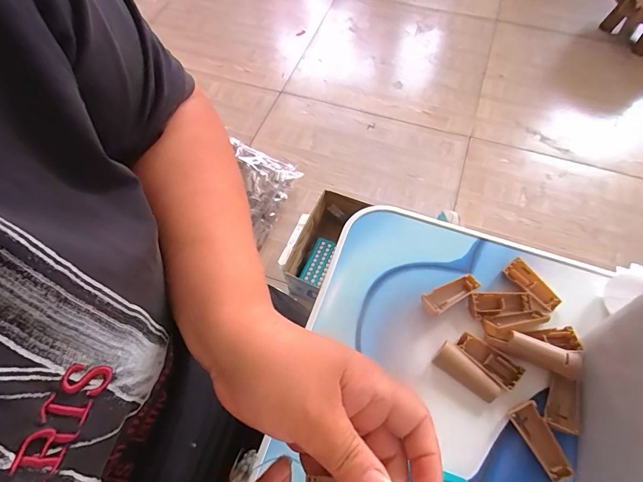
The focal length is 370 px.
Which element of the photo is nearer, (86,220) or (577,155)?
(86,220)

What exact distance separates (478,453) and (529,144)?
1.06 metres

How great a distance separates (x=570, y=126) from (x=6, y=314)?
1.37m

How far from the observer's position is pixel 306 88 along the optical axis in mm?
1185

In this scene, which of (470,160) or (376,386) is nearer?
(376,386)

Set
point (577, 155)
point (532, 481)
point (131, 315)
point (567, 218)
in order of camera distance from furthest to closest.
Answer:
point (577, 155) → point (567, 218) → point (532, 481) → point (131, 315)

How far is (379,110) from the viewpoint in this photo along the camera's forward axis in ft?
3.76

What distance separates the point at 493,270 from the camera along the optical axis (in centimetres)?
32.3

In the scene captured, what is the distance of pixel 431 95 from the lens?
1.16 metres

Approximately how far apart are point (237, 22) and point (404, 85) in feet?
2.22

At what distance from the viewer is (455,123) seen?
1106mm

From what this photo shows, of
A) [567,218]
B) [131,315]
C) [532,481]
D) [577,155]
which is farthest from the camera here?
[577,155]

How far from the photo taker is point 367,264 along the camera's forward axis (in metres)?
0.35

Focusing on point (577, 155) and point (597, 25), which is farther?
point (597, 25)

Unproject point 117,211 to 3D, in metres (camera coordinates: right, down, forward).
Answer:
(-0.107, -0.016, 0.194)

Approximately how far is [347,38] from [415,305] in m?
1.31

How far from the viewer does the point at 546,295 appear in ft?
1.01

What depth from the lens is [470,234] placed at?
1.120 feet

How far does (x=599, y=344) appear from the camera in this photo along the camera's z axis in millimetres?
280

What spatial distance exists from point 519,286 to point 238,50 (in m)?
1.29

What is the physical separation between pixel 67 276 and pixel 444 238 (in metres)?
0.29

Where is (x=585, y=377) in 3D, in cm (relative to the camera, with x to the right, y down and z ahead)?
(20.2, 10.5, 28.3)

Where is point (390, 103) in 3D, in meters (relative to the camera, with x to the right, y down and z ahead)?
(0.216, -0.432, 1.162)
